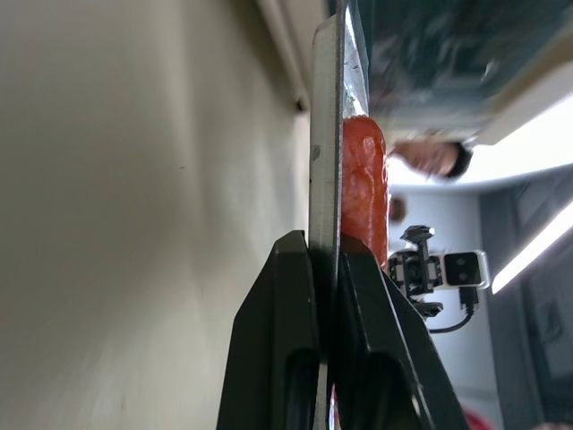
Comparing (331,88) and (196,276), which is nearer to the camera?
(331,88)

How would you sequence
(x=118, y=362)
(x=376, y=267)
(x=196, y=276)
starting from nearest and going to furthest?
(x=376, y=267), (x=118, y=362), (x=196, y=276)

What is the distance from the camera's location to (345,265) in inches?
2.79

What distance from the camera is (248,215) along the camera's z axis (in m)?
0.203

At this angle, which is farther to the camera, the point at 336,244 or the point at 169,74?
the point at 169,74

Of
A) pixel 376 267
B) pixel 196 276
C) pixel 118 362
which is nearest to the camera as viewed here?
pixel 376 267

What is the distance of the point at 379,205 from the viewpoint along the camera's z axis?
110 mm

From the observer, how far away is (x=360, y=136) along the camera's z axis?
4.35 inches

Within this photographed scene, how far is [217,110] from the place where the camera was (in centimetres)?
16.7

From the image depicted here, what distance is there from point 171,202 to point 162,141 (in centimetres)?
2.3

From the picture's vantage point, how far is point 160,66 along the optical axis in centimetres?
12.8

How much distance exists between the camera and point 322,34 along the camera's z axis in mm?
73

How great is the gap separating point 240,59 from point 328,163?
0.470 ft

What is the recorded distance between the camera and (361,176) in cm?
10.8

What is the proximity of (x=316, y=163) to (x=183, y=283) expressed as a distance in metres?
0.092

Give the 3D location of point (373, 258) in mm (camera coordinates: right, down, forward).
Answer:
(18, 9, 72)

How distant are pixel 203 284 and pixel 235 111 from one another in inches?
3.54

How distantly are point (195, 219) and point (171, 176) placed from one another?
2.3 cm

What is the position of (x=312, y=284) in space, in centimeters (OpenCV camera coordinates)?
(0.5, 1.3, 6.7)

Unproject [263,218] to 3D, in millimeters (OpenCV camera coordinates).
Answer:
(-15, 1, 229)

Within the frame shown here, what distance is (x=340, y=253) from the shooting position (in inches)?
2.91
